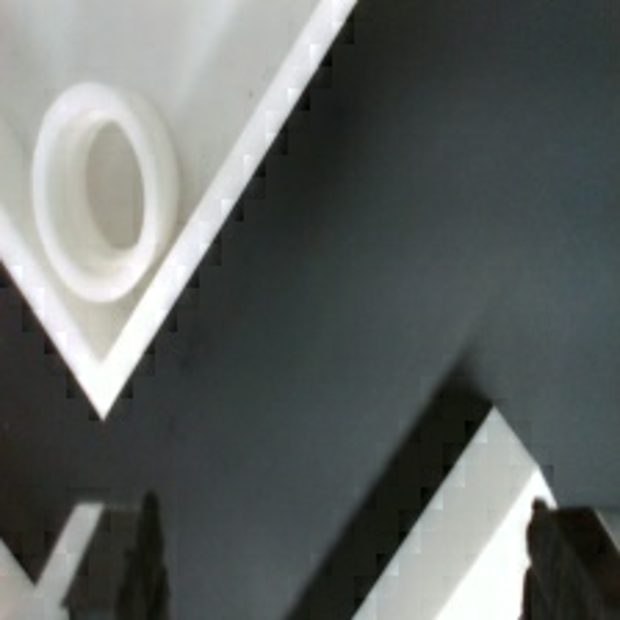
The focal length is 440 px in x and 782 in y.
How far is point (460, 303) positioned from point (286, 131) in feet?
0.24

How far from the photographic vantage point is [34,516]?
15.6cm

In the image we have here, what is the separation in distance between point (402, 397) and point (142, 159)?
100 mm

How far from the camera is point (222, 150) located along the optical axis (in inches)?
5.71

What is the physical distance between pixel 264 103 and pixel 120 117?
0.04 metres

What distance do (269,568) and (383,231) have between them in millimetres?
84

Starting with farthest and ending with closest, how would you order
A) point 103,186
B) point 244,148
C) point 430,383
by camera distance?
point 430,383
point 103,186
point 244,148

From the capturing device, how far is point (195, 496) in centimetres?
16.1

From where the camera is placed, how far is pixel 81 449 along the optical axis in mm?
155

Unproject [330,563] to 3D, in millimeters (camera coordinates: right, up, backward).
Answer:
(6, -56, -169)

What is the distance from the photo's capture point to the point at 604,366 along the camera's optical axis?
169 millimetres

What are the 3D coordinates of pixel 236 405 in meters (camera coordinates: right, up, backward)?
(-0.028, -0.020, -0.158)

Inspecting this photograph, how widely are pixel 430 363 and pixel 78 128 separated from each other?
0.12 meters

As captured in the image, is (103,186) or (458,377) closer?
(103,186)

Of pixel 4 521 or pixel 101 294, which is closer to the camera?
pixel 101 294

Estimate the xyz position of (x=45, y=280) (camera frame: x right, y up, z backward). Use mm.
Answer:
(-79, 4, -130)

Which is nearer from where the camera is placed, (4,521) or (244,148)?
(244,148)

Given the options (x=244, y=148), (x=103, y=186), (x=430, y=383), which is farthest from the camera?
(x=430, y=383)

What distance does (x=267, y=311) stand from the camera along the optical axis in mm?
154

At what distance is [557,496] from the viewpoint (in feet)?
0.57

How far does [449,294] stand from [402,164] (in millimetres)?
32

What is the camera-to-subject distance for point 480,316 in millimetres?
162

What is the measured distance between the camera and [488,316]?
16.2cm
